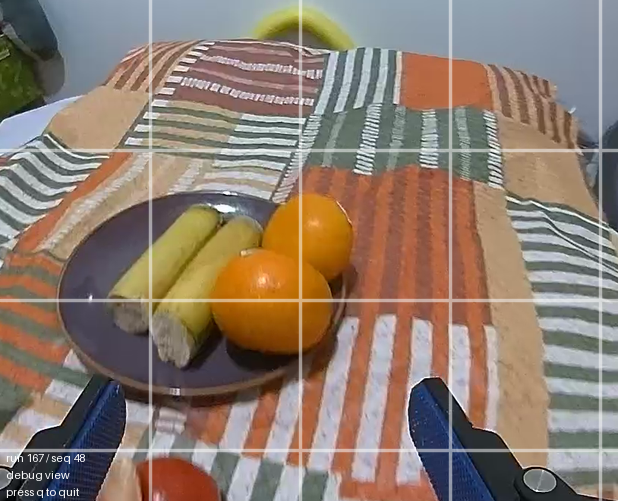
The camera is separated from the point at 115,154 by 478 mm.
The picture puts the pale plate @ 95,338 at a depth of 263 mm.
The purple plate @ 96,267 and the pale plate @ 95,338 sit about 67 mm from each other.
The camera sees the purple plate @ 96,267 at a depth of 311 mm.
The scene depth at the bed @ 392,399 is 252 mm.
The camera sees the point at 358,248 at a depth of 352 mm.
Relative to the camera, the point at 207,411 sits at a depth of 243 mm.
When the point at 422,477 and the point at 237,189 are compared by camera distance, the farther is the point at 237,189.
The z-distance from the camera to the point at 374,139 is 469 mm.
